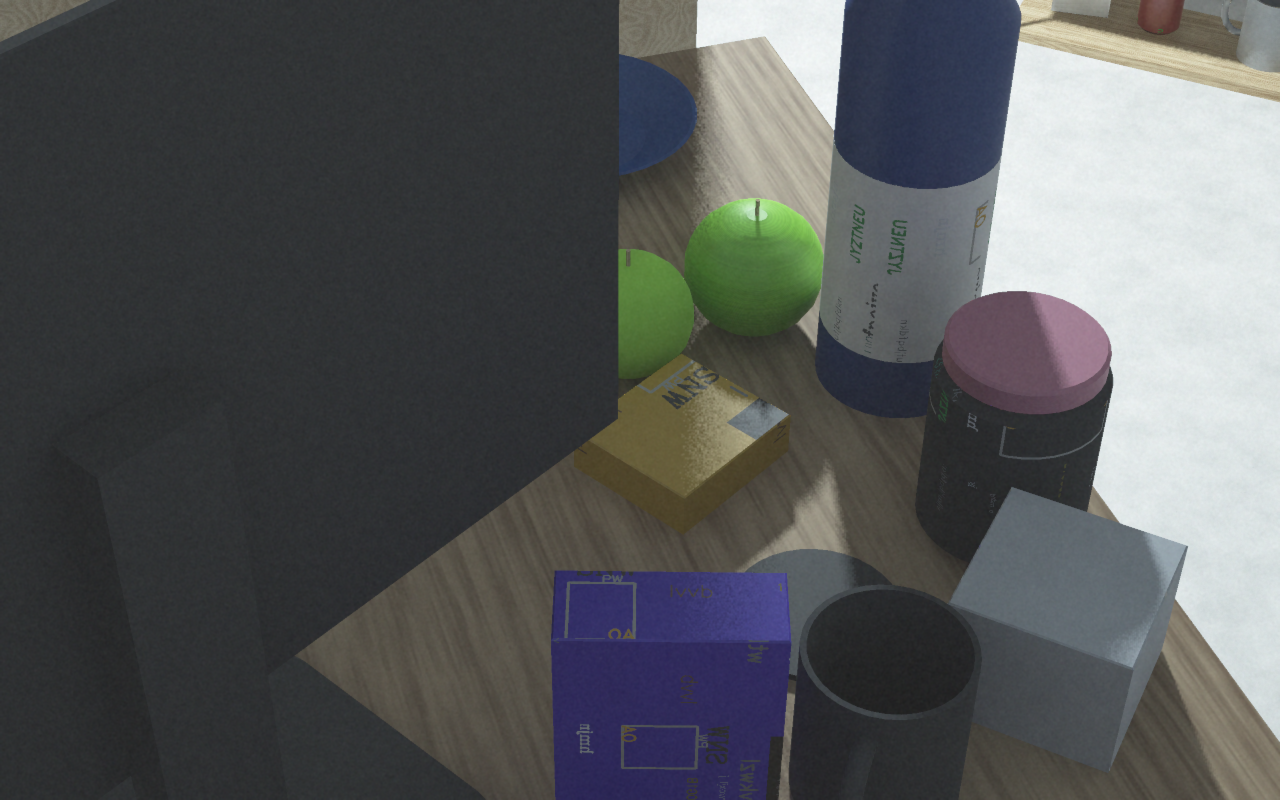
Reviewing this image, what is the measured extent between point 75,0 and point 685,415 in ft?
2.01

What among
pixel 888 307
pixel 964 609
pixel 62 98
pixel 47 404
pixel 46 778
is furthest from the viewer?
pixel 888 307

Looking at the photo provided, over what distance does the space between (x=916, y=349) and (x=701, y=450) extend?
5.21 inches

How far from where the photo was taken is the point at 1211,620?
223.8 cm

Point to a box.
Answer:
[1066, 624]

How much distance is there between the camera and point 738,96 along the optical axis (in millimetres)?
1406

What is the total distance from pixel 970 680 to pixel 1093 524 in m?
0.14

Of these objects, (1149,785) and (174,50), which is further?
(1149,785)

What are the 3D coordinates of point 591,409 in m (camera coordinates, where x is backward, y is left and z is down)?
(-0.983, 0.023, 0.004)

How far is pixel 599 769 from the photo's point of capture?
863 mm

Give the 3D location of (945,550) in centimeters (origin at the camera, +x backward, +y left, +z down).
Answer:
(-107.1, -15.7, 7.7)

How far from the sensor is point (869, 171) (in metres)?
1.06

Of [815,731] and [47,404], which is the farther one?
[815,731]

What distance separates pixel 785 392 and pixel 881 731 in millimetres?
325

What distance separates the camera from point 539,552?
1076 millimetres

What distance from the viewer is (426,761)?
3.147 feet

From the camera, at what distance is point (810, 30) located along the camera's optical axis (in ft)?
10.34

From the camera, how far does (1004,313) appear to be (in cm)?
103.4
